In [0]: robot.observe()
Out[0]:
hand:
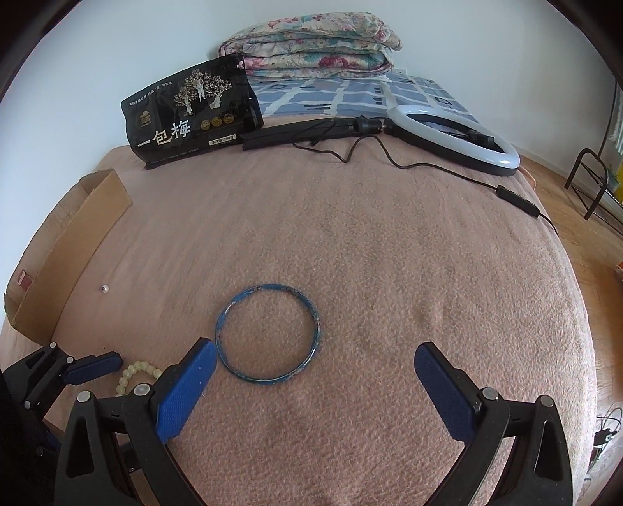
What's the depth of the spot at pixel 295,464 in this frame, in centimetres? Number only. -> 10.1
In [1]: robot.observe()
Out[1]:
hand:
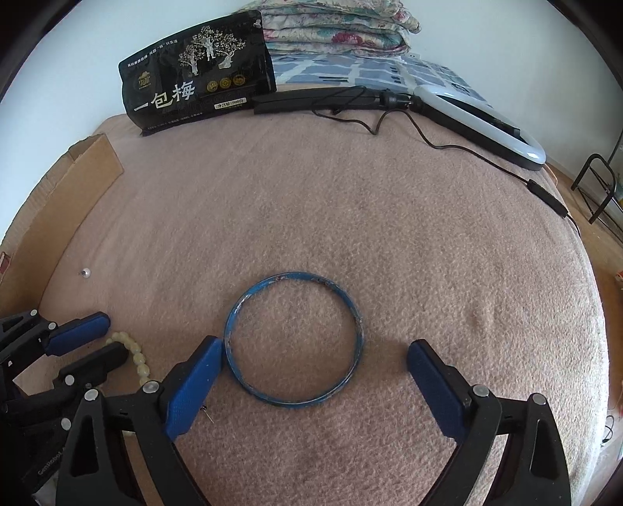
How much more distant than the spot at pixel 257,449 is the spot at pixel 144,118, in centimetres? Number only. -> 16.0
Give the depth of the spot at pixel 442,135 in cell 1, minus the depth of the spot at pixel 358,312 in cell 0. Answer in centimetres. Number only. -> 7.5
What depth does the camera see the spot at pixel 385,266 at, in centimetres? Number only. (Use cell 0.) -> 17.6
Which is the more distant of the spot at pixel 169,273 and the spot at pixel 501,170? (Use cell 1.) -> spot at pixel 501,170
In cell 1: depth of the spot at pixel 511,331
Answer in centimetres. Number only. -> 10.8
